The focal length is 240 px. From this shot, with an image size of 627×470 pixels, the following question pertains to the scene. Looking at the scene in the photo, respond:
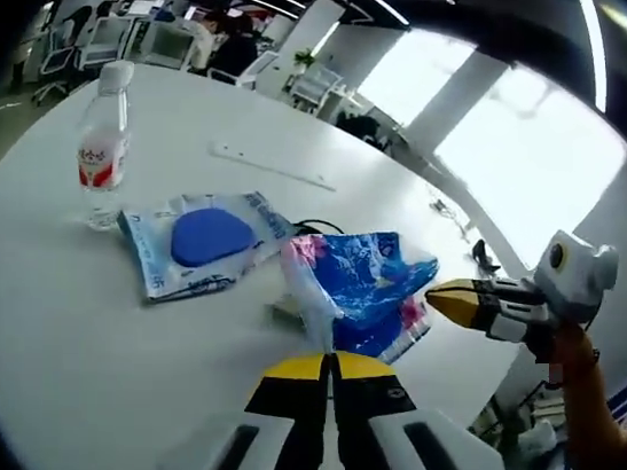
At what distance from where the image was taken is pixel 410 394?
26.4 cm

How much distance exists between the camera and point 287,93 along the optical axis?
2.755m

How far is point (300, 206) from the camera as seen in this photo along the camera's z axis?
43.5cm

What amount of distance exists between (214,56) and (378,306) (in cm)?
225.1

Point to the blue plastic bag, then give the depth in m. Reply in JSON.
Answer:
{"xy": [362, 283], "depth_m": 0.163}

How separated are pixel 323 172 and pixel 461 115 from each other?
267.1 centimetres

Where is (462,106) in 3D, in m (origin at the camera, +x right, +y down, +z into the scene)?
(1.747, -1.581, 2.206)

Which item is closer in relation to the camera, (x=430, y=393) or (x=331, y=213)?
(x=430, y=393)

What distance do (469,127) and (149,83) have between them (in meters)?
2.888

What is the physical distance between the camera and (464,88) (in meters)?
2.167

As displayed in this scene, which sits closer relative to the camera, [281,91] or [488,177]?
[488,177]

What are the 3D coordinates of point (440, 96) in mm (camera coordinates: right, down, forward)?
(1609, -1821, 2461)

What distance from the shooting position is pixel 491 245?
5.996 feet

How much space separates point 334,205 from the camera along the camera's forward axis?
0.506 meters

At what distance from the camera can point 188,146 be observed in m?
0.384

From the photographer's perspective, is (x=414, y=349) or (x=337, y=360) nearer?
(x=337, y=360)

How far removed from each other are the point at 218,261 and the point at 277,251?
84 millimetres

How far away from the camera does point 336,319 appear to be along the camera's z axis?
0.410ft
